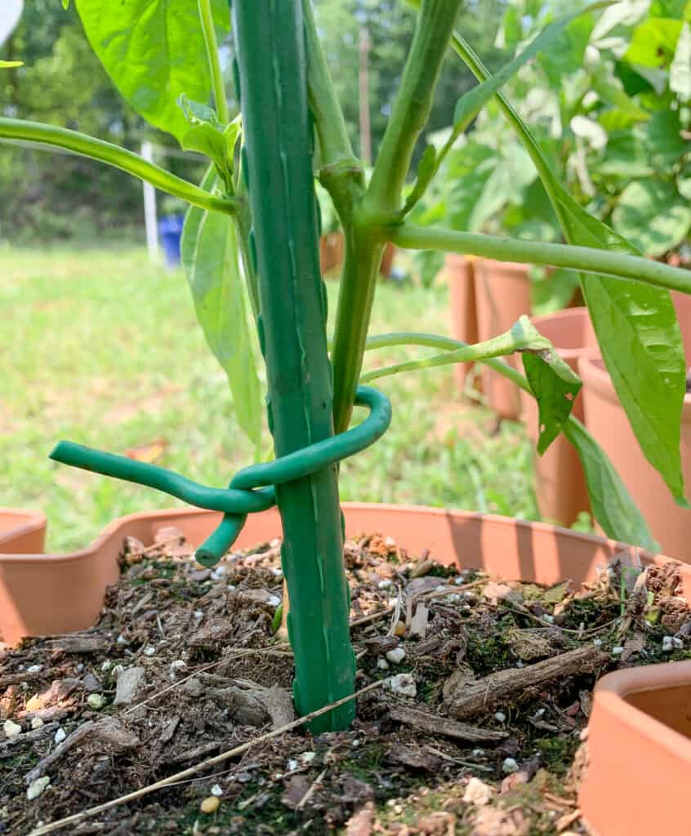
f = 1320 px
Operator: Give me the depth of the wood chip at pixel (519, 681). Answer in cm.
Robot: About 30.0 centimeters.
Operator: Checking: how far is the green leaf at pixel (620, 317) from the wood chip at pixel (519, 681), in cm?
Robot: approx 8.5 centimeters
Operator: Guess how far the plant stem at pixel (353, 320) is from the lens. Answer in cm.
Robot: Looks like 27.2 centimeters.
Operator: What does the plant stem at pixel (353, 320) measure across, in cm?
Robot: Looks like 0.7 centimeters.
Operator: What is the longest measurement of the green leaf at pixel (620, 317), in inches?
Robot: About 4.5 inches.
